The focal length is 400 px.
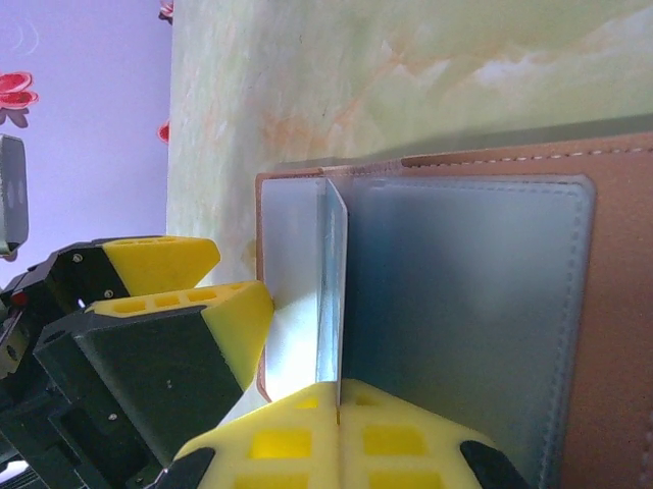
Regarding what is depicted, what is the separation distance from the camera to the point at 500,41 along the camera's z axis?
80 millimetres

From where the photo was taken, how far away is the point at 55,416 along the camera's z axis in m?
0.117

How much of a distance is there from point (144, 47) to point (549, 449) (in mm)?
685

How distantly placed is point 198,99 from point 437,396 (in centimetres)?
34.5

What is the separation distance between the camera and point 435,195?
90mm

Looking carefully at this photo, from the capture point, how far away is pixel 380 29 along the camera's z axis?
0.380 ft

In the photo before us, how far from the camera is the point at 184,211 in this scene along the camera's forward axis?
41.8 centimetres

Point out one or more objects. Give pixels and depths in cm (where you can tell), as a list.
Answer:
- card holder (612, 326): 6.0 cm
- clear pocket (459, 305)

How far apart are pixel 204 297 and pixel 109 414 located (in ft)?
0.152

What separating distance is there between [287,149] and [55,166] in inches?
20.74

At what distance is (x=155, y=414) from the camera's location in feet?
0.414

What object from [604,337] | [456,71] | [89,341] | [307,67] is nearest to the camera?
[604,337]

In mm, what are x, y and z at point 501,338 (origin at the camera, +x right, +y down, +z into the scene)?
(32, 18, 74)

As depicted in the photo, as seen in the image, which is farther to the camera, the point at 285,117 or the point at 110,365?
the point at 285,117

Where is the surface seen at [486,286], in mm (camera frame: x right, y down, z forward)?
(31, 8, 77)

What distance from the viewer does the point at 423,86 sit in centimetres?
9.9

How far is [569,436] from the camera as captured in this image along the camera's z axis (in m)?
0.064

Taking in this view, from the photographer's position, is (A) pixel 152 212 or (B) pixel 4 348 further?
(A) pixel 152 212
